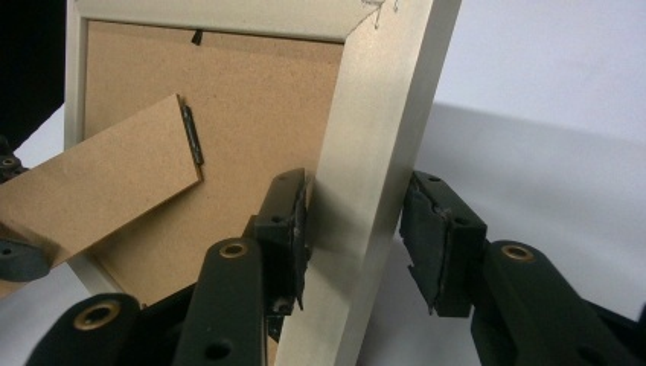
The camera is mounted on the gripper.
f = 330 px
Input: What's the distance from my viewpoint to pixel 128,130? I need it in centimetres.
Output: 17.2 cm
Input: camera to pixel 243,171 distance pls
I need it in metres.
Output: 0.141 m
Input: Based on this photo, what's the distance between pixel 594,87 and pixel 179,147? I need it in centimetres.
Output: 22.7 cm
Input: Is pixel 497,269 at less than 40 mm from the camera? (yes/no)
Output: no
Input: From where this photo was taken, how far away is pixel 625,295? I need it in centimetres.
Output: 13.2 cm
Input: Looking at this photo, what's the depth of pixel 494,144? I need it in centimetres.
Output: 18.7 cm
